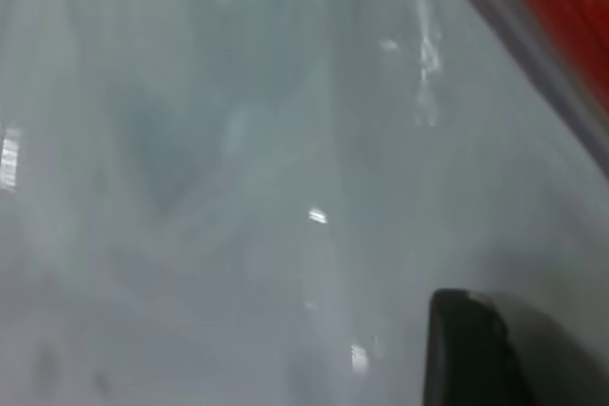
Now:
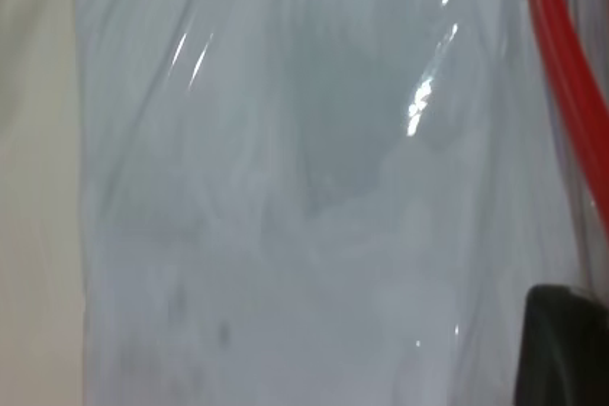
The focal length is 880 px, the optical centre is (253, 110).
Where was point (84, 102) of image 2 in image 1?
out of view
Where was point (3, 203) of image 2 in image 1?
out of view
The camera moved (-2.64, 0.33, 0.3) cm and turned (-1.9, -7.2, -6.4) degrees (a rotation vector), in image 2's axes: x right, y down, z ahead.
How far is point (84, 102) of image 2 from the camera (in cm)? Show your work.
Match in image 1: out of view, so can't triangulate
Estimated depth ≈ 33.5 cm
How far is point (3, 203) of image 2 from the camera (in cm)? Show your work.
Match in image 1: out of view, so can't triangulate
Estimated depth ≈ 36.5 cm
